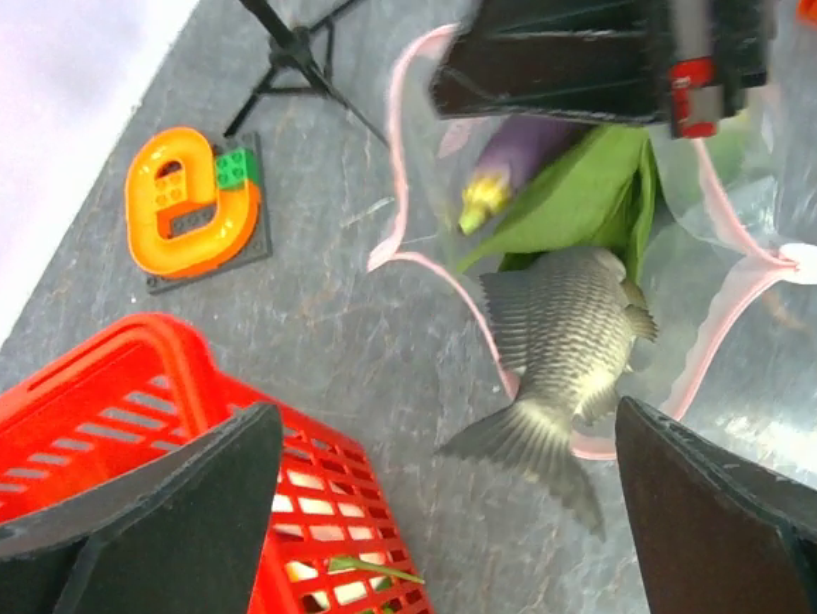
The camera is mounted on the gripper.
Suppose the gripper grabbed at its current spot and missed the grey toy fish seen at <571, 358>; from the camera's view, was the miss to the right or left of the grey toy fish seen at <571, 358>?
Left

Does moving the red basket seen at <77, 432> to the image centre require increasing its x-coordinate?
Yes

